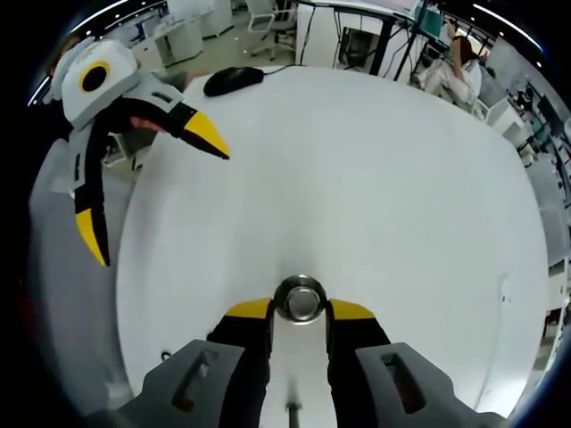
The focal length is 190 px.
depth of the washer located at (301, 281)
4.8in, roughly.
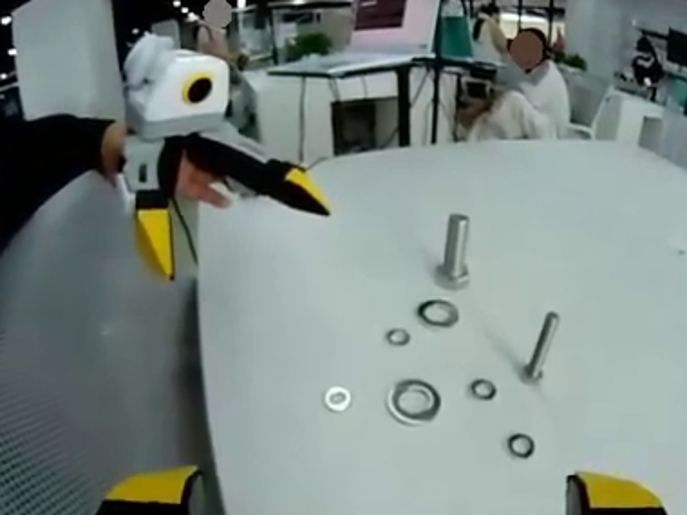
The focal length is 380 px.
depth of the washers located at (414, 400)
9.4in, roughly.
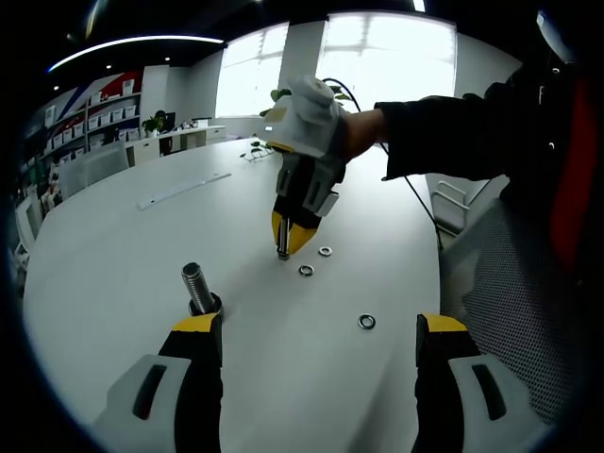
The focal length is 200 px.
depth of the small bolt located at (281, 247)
10.3in, roughly.
